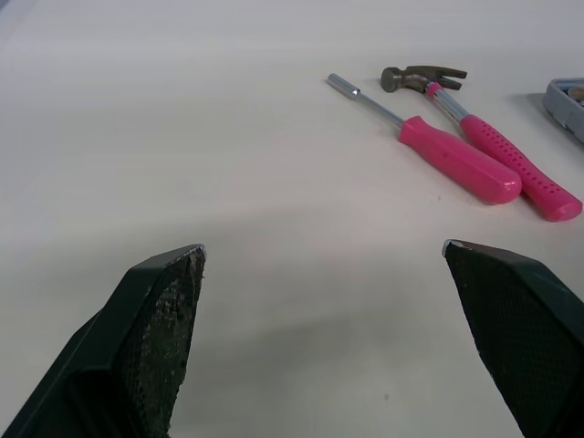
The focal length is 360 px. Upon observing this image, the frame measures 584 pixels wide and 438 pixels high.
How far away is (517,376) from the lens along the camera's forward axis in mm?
71

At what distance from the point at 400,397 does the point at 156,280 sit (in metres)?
0.093

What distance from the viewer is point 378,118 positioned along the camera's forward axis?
24.2cm

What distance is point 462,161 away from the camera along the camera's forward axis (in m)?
0.209

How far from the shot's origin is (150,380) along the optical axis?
65 mm

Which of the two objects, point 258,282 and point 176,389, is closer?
point 176,389

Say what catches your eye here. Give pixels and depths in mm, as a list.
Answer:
- tool case [568,99]: 261 mm

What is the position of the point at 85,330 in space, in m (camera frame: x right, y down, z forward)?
(-0.037, 0.019, 0.061)

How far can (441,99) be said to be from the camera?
268mm

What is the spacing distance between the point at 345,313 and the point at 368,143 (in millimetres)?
119

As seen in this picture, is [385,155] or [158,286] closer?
[158,286]

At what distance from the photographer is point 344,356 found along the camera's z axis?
130 millimetres

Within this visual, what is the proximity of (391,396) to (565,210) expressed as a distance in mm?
154

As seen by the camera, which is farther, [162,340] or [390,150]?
[390,150]

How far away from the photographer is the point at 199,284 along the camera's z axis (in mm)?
99

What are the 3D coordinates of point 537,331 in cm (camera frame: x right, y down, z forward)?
(4.4, 2.1, 6.6)

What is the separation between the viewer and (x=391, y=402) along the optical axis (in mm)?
119
